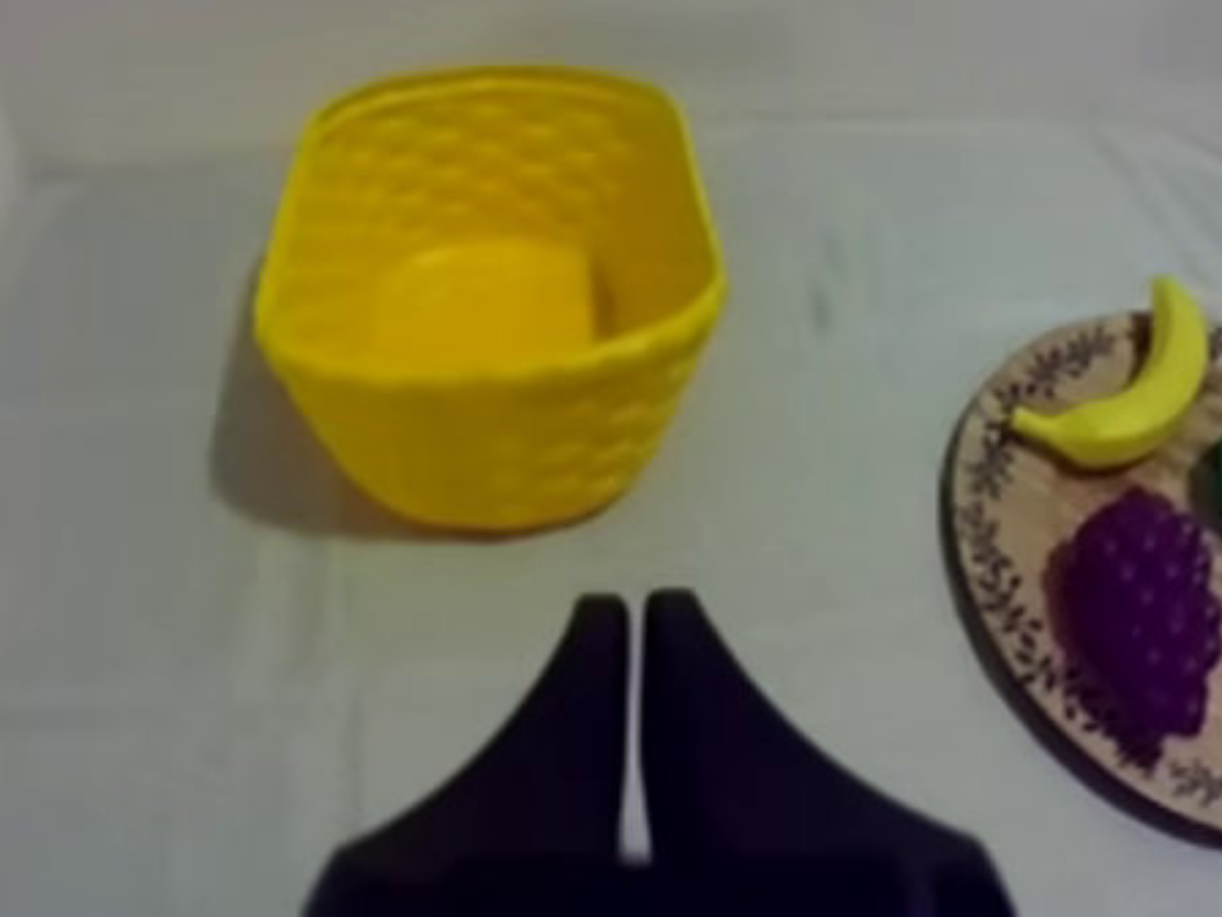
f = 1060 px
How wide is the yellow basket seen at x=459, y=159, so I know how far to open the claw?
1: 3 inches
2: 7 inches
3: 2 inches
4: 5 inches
2
